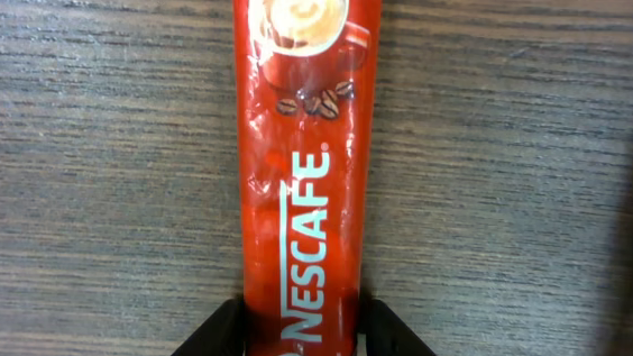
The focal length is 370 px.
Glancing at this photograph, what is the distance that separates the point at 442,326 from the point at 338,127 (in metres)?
0.065

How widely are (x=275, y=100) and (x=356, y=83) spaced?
0.63 inches

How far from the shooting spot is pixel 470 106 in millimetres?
84

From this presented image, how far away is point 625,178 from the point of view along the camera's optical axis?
0.090 m

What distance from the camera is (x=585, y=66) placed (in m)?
0.082

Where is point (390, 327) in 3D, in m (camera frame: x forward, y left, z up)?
(0.076, -0.015, -0.031)

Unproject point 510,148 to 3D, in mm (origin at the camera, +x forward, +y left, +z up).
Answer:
(87, -46, 7)

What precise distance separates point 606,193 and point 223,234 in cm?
9.5

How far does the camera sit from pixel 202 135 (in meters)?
0.084

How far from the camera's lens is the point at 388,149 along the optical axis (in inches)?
3.39

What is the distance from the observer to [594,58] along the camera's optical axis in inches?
3.23

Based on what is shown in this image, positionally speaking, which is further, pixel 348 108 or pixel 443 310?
pixel 443 310

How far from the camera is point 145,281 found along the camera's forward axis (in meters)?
0.093

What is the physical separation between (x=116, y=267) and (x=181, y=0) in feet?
0.220

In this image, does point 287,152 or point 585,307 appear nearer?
point 287,152

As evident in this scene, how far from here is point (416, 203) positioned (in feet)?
0.294

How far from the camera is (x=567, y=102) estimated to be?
3.32 inches

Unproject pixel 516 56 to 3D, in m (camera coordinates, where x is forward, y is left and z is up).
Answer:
(0.081, -0.044, 0.027)

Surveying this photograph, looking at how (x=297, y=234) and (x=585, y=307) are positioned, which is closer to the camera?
(x=297, y=234)

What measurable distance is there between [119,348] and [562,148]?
0.415 feet
